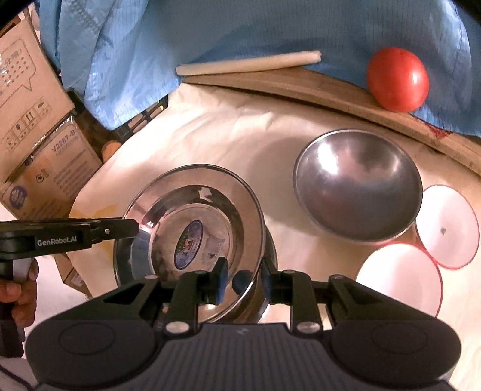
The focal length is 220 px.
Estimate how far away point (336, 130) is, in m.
0.207
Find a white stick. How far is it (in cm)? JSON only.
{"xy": [249, 65], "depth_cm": 26.9}
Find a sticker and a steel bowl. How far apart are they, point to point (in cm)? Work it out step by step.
Sticker: at (195, 229), depth ≈ 18.9 cm
Steel bowl: at (358, 183), depth ≈ 20.5 cm
Offset in the image plane ≈ 16.3 cm
Depth offset = 20.5 − 18.9 = 1.6 cm
Total distance = √(offset in the image plane² + depth offset²) = √(16.3² + 1.6²) = 16.4 cm
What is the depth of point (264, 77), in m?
0.267
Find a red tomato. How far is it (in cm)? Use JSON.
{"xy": [397, 80], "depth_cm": 14.5}
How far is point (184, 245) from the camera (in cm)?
18.5
